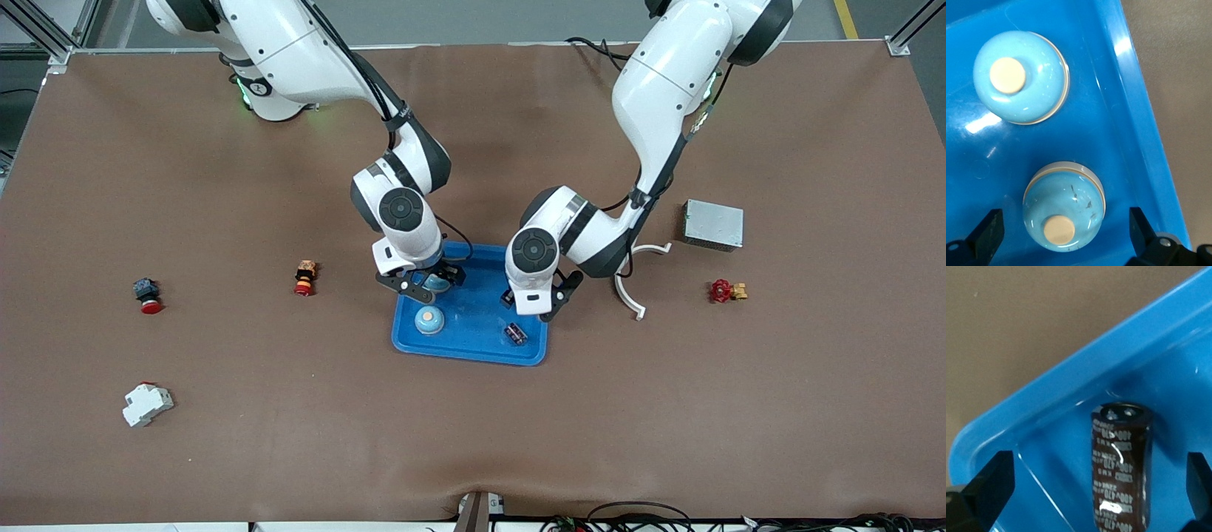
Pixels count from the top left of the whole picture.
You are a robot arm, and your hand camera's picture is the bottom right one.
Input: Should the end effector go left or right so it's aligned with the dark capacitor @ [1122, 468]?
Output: right
